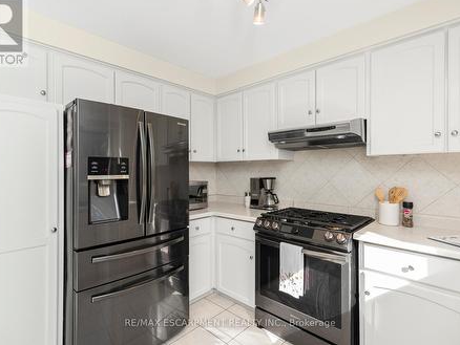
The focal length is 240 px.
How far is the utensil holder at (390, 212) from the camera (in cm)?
181.0
